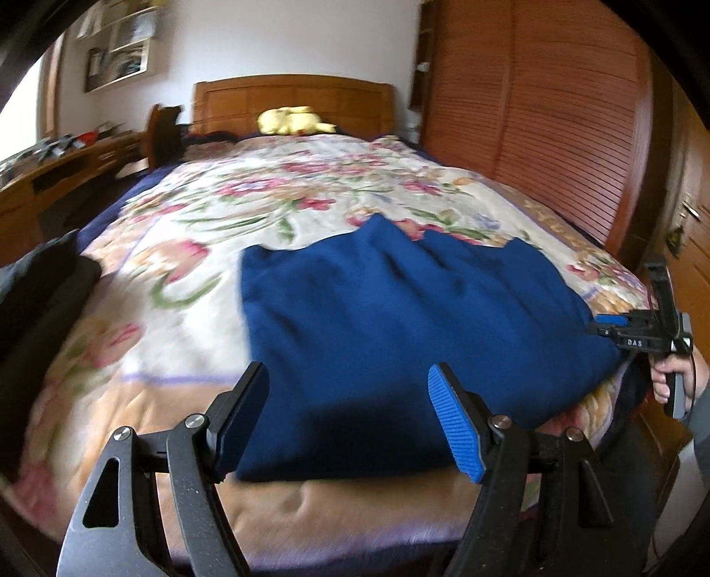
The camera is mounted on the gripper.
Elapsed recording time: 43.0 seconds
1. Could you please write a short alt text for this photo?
Two grippers near a dark blue cloth laid on a bed with a flowered cover.
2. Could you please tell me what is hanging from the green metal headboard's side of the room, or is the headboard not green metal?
The headboard is brown wood, not green metal.
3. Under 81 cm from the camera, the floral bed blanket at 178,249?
yes
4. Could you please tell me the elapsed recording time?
43.0 seconds
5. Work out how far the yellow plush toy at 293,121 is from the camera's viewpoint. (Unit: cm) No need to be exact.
I'd say 138 cm.
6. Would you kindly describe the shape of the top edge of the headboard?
Gently arched
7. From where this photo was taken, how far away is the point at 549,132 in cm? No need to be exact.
Approximately 67 cm.
